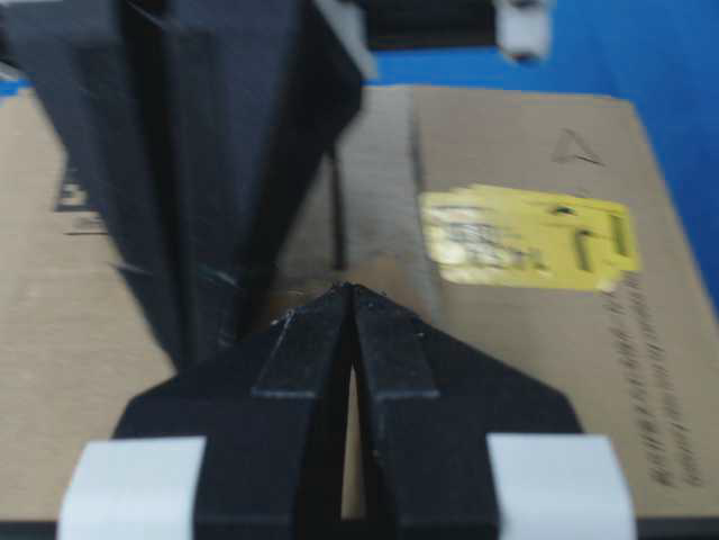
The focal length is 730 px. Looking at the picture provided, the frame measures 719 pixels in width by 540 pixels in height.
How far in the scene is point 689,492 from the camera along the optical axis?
0.555 ft

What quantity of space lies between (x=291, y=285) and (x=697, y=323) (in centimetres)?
10.9

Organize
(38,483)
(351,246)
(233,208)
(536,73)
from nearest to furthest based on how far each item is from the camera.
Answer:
(233,208) < (38,483) < (351,246) < (536,73)

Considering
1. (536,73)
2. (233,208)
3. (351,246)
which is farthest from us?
(536,73)

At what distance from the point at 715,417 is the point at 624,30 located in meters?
0.324

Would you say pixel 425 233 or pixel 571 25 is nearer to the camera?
pixel 425 233

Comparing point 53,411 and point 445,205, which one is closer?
point 53,411

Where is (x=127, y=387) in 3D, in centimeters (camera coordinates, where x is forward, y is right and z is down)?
(17.4, -5.4, 2.6)

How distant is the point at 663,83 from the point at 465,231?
0.271m

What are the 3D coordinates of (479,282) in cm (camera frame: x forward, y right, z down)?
(19.6, 3.3, 0.1)

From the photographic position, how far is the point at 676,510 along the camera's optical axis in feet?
0.546

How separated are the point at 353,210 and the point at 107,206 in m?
0.088

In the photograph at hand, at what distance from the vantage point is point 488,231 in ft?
0.674

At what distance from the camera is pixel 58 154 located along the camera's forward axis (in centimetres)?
21.3

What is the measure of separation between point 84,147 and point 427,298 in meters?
0.097

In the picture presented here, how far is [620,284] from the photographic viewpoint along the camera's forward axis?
201mm

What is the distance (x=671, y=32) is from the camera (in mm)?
440

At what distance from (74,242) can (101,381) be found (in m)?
0.043

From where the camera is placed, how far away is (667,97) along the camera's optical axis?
1.334 feet

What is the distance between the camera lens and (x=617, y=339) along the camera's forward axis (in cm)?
19.1

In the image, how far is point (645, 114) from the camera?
398 mm

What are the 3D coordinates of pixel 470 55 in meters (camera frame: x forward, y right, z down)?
(0.417, 0.066, -0.128)

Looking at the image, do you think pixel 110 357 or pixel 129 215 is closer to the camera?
pixel 129 215
